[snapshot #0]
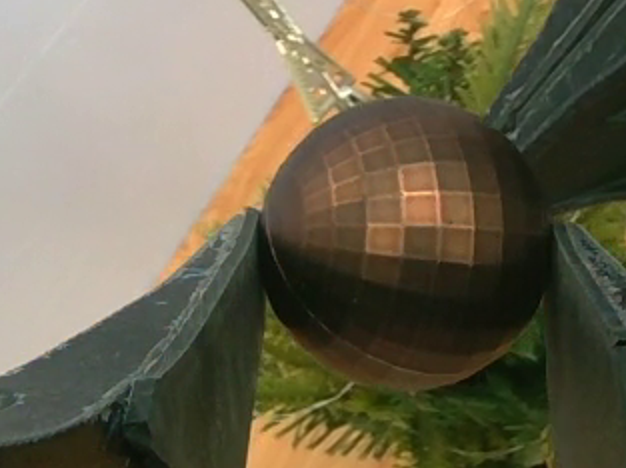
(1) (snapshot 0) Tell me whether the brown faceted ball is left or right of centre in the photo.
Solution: right
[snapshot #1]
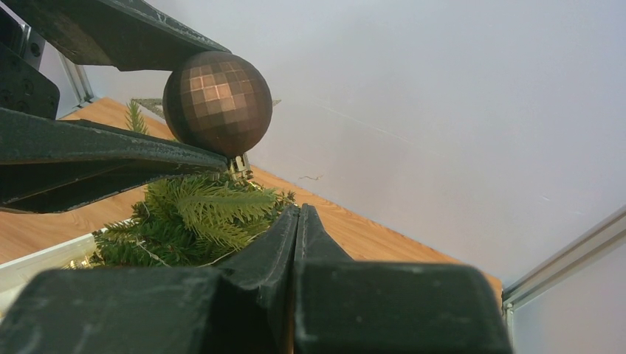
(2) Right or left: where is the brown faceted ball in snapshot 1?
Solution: left
